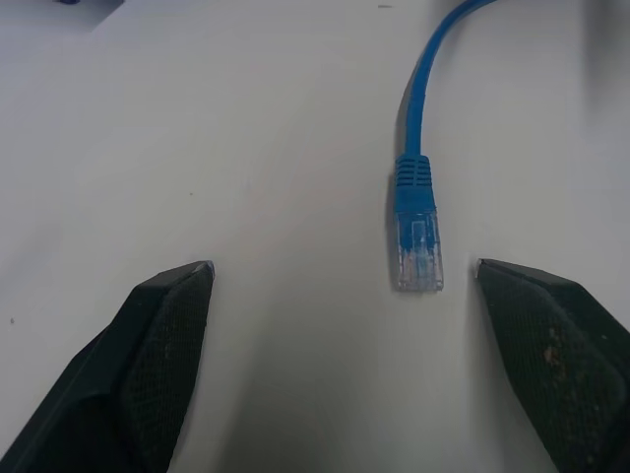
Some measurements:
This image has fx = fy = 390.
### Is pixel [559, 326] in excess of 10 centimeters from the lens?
no

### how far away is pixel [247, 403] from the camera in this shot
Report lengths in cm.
8.8 centimeters

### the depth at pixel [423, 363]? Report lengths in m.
0.091 meters

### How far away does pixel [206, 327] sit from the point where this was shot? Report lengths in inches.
3.8 inches

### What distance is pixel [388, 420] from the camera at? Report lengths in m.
0.085 meters

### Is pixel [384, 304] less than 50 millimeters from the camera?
no

